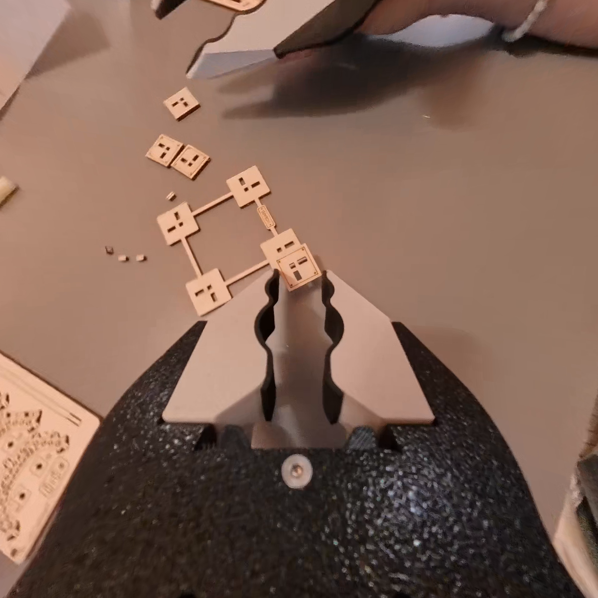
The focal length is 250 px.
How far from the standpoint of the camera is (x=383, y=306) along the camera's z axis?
6.37 inches

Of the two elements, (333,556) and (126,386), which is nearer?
(333,556)

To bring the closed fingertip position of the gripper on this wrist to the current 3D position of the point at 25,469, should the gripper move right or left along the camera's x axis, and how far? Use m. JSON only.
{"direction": "left", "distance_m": 0.175}

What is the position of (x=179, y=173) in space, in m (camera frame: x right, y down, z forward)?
(-0.094, -0.099, 0.197)

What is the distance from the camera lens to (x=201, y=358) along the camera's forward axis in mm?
79

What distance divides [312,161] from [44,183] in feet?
0.728

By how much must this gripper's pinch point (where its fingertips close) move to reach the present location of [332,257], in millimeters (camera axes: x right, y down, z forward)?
(23, -14, 19)

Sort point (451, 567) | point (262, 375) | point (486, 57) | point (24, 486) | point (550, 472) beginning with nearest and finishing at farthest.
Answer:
point (451, 567)
point (262, 375)
point (550, 472)
point (24, 486)
point (486, 57)

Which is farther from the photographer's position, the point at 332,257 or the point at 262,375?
the point at 332,257

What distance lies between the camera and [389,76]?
0.195m

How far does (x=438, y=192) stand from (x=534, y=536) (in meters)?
0.181

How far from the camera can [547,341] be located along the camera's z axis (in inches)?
5.83

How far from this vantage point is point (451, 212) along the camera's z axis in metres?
0.169

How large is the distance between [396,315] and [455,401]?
0.316 ft

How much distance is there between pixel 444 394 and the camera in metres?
0.069

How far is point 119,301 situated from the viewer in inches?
7.10

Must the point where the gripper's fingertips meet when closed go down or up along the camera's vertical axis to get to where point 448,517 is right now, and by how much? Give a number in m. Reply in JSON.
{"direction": "down", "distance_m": 0.053}

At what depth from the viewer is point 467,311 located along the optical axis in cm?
15.6

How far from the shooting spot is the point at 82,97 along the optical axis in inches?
8.73

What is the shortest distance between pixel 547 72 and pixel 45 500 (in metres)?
0.446

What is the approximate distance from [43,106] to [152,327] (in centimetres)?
23.4

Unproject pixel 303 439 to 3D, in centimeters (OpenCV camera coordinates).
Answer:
(0.3, 8.5, 15.1)

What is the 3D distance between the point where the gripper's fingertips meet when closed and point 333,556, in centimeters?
12.6

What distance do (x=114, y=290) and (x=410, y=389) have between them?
7.98 inches

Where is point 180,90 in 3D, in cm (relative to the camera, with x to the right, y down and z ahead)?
(-10.1, -17.7, 21.3)

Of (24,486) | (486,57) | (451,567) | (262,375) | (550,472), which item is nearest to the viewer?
(451,567)

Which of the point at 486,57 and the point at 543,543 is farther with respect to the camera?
the point at 486,57
